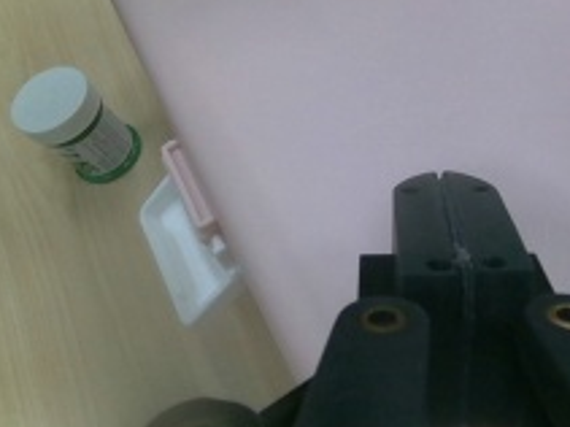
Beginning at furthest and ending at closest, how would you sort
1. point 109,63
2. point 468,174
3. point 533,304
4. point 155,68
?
point 109,63 → point 155,68 → point 468,174 → point 533,304

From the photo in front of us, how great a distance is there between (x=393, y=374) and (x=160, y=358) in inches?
9.70

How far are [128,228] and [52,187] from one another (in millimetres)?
61

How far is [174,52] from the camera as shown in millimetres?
169

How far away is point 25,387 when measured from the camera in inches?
12.11

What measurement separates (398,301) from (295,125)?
0.068 metres

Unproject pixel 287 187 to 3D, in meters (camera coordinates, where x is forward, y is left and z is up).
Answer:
(0.121, -0.001, 0.005)

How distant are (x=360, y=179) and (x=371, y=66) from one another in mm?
38

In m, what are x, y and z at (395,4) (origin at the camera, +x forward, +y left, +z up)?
(0.154, -0.030, 0.057)

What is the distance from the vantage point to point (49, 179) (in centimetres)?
36.3

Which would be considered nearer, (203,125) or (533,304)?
(533,304)

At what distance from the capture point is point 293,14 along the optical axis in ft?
0.534

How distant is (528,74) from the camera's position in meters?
0.123

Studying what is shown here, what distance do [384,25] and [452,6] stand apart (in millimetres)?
19

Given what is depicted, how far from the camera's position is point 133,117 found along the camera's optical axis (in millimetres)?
365

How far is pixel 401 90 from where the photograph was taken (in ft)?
0.429

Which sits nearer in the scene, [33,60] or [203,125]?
[203,125]

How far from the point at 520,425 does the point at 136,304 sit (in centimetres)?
25.9

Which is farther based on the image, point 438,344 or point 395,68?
point 395,68

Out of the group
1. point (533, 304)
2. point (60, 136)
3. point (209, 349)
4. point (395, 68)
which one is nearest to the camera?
point (533, 304)

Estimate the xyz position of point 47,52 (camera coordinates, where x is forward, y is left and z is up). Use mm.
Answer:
(415, 154, 107)

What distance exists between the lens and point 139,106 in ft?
1.206

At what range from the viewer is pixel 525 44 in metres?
0.129
